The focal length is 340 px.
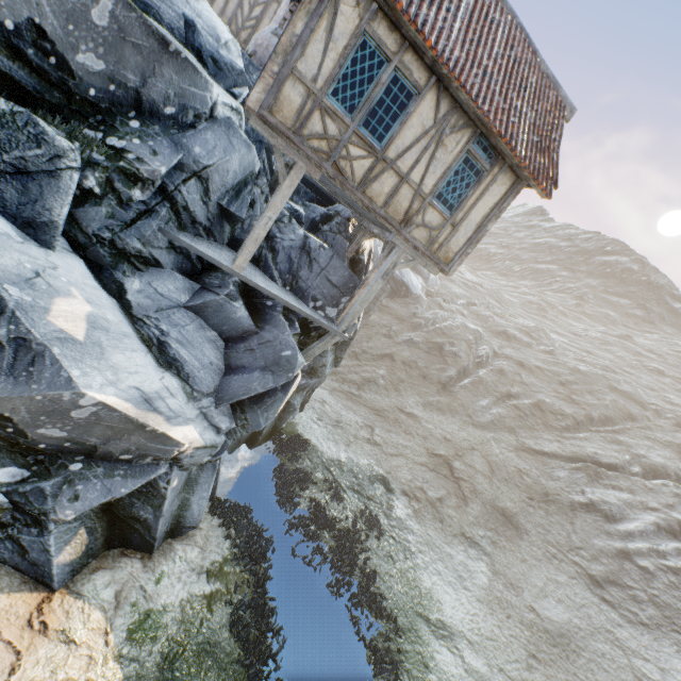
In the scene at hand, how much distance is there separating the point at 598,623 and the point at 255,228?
20463 millimetres

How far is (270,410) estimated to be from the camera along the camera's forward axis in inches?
362

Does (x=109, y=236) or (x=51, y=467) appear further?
(x=109, y=236)

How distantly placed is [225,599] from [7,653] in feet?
13.6

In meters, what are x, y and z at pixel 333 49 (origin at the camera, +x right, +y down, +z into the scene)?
(-0.13, -5.65, 6.61)

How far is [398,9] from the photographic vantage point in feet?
20.5

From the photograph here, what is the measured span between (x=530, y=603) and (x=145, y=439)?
16.7m

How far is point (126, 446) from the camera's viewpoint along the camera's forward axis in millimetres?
6375

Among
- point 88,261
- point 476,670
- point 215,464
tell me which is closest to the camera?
point 88,261

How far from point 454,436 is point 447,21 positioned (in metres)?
21.1

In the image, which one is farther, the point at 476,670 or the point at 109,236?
the point at 476,670

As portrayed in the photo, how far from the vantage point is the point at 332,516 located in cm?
1322

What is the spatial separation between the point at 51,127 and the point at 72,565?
7.58m

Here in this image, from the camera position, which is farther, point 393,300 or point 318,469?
point 393,300

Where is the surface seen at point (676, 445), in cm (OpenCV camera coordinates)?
(2848, 889, 2889)

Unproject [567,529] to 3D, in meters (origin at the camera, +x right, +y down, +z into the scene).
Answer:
(12.35, 10.27, 18.52)

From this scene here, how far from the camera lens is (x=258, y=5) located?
14.9 m

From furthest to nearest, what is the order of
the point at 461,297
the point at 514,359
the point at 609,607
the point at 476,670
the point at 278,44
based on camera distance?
the point at 461,297 → the point at 514,359 → the point at 609,607 → the point at 476,670 → the point at 278,44

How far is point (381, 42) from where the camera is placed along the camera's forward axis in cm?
671

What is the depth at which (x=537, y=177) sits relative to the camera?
8.41 metres

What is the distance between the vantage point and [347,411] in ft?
69.1

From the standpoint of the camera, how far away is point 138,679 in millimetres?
5988

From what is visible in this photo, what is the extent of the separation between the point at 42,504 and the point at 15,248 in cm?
415
